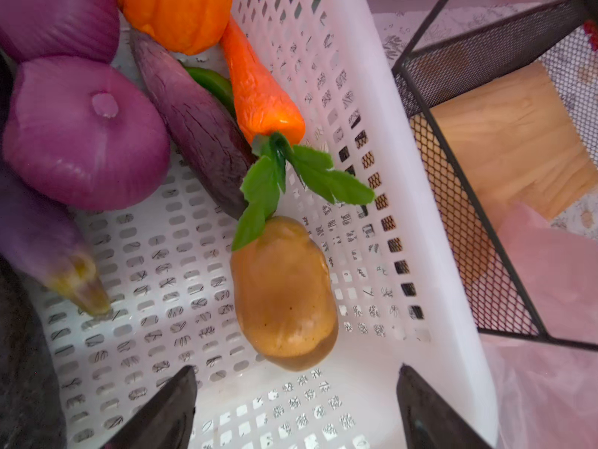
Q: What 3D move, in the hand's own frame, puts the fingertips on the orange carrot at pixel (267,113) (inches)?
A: 0.6 in left, then 3.2 in up, then 3.5 in forward
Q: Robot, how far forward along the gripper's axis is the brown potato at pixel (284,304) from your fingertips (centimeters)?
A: 4.5 cm
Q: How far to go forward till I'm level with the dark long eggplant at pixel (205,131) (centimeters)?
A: 10.1 cm
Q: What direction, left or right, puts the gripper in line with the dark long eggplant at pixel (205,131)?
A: Left
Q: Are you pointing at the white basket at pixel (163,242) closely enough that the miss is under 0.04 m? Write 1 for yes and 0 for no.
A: 0
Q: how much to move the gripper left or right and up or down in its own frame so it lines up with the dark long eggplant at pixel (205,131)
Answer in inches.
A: 2.1 in left, then 2.8 in up
